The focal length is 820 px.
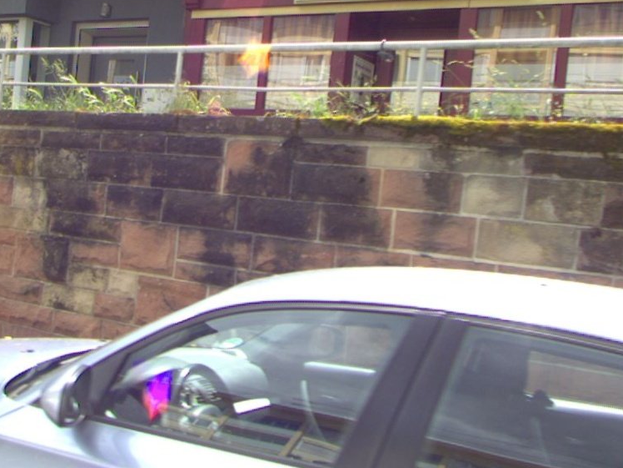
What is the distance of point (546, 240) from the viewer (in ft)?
13.6

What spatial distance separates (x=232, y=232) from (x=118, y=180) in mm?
877

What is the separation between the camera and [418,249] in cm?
438

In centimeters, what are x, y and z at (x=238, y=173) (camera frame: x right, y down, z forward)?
(-42, -33, 474)

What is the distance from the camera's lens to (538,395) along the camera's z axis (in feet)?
8.71

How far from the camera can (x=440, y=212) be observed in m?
4.32

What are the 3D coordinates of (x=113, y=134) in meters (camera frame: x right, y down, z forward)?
(-1.26, -0.61, 5.10)

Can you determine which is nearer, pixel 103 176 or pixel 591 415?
pixel 591 415

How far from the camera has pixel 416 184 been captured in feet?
14.3

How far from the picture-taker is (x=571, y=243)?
4088 mm

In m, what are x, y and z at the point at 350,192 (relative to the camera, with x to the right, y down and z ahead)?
(0.19, -0.21, 4.44)

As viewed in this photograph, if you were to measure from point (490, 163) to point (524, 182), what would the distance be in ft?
0.61

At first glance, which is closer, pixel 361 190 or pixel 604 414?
pixel 604 414

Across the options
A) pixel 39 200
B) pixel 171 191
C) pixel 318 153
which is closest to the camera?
pixel 318 153

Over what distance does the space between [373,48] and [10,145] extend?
8.45 feet

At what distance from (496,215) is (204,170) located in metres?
1.65

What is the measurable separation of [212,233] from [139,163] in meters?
0.66

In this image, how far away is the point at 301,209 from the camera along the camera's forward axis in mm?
4581

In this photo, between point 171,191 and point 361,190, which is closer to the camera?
point 361,190

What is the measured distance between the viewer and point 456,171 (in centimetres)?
429

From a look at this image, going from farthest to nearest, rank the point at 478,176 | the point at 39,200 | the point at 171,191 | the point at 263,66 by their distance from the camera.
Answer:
1. the point at 263,66
2. the point at 39,200
3. the point at 171,191
4. the point at 478,176

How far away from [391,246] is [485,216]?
49 cm

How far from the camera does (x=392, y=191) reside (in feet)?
14.5
